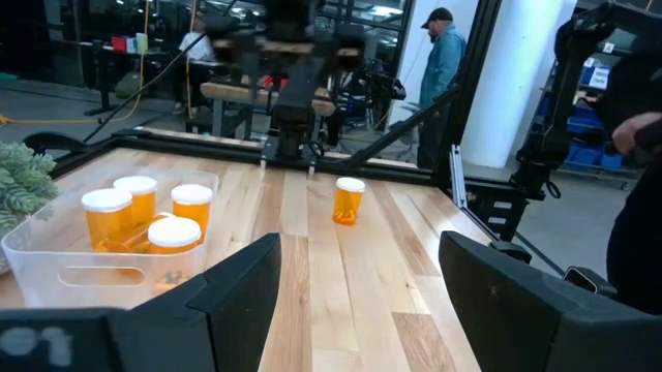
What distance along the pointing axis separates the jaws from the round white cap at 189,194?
Estimated 8.8 in.
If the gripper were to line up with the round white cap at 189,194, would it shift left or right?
My answer: left.
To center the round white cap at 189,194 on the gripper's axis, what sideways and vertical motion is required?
It's 6.2 in to the left and 2.6 in down.
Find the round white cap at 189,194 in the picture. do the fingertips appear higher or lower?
The fingertips are lower in the picture.
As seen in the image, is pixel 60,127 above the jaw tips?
Yes.
